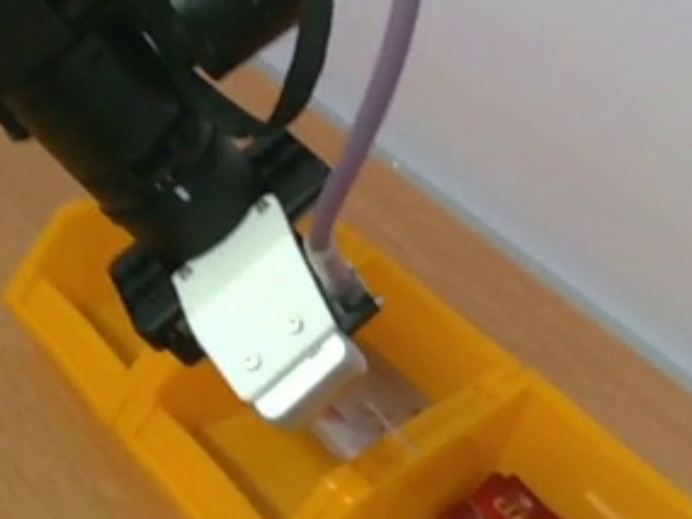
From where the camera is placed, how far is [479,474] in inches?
20.56

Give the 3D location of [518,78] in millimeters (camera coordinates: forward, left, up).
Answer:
(704, -127, 135)

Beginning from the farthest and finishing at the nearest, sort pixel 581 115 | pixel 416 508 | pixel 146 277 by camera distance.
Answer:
pixel 581 115 > pixel 416 508 > pixel 146 277

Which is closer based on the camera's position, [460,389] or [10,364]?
[460,389]

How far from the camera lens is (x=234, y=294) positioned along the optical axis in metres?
0.358

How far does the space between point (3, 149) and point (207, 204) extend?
41.6 centimetres

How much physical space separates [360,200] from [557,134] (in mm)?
160

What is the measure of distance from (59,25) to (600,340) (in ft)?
1.550

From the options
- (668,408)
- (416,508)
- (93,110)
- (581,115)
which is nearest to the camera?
(93,110)

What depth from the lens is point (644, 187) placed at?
25.74 inches

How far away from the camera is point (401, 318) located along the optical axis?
22.24 inches

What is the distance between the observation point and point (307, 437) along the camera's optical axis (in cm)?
55.1

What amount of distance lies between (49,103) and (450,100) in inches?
18.77

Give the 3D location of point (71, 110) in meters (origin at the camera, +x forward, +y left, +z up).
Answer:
(0.331, 0.097, 0.053)

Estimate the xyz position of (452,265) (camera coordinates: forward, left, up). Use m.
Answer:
(0.707, -0.078, -0.003)

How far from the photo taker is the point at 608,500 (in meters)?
0.494

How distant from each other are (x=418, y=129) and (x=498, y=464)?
34.7 centimetres

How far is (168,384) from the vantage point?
19.47 inches

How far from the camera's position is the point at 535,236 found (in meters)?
0.741

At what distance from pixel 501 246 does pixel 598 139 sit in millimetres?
128

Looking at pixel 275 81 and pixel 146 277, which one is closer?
pixel 146 277

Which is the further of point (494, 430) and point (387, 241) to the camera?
point (387, 241)

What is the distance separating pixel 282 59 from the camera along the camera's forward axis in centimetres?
90.4
